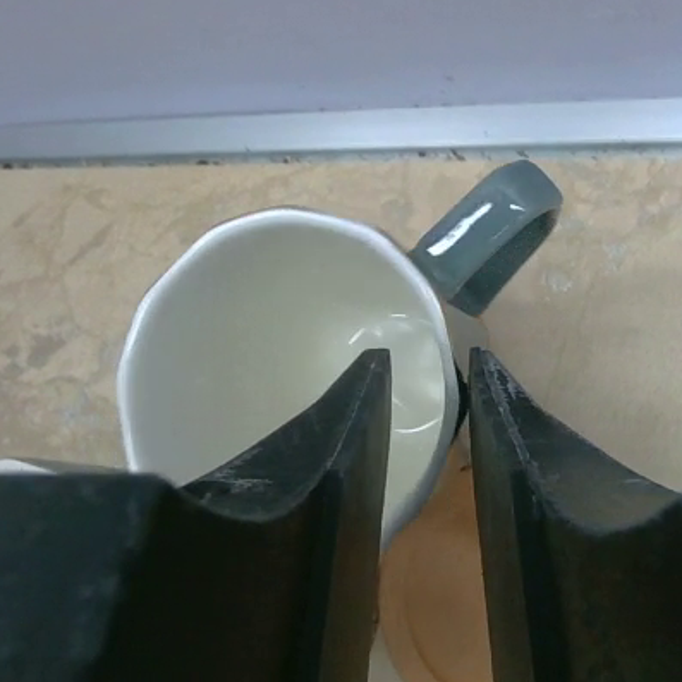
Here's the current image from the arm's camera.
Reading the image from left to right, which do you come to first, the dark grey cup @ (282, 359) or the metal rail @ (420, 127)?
the dark grey cup
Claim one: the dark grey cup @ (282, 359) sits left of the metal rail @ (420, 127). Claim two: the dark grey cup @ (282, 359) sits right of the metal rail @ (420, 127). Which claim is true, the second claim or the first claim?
the first claim
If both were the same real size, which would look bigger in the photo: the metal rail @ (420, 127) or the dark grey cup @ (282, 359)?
the dark grey cup
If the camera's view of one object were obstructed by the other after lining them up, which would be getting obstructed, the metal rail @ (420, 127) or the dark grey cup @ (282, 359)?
the metal rail
